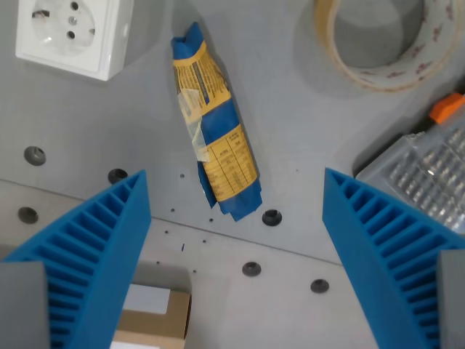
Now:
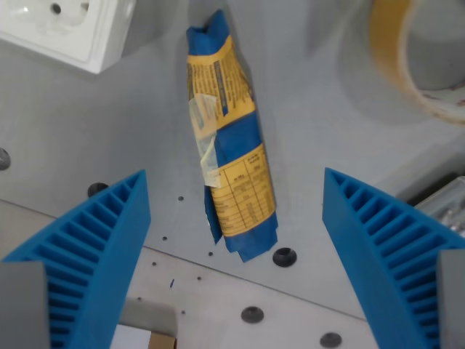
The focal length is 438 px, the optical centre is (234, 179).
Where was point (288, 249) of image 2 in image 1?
[275, 211]
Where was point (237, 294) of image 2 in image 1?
[237, 252]
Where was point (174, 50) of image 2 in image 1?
[164, 57]
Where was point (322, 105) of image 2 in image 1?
[285, 88]
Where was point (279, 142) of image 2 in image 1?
[255, 122]
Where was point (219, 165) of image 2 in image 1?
[207, 143]
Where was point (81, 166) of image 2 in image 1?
[100, 156]
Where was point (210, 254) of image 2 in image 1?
[210, 220]
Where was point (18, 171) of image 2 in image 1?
[51, 164]
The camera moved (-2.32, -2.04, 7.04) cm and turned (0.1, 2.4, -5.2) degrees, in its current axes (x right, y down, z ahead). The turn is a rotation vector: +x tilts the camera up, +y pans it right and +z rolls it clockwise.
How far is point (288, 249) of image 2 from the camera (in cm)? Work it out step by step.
Match in image 1: (275, 211)
Lens distortion: small
Without the rotation = (275, 211) rotated by (-0.1, -2.4, 5.2) degrees = (253, 214)
Disparity in x = 253 - 288 = -35 px
Pixels from centre = 253 - 234 = 19 px
Depth = (focal length * move right - pixels from centre * move ahead) / disparity = (438 * (-2.32) - 19 * 7.04) / (-35) = (-1016.16 - 133.76) / (-35) = -1149.92 / (-35) = 32.9 cm
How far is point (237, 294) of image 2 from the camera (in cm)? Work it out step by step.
Match in image 1: (237, 252)
Lens distortion: small
Without the rotation = (237, 252) rotated by (-0.1, -2.4, 5.2) degrees = (212, 252)
Disparity in y = 252 - 294 = -42 px
Pixels from centre = 252 - 179 = 73 px
Depth = (focal length * move down - pixels from centre * move ahead) / disparity = (438 * (-2.04) - 73 * 7.04) / (-42) = (-893.52 - 513.92) / (-42) = -1407.44 / (-42) = 33.5 cm
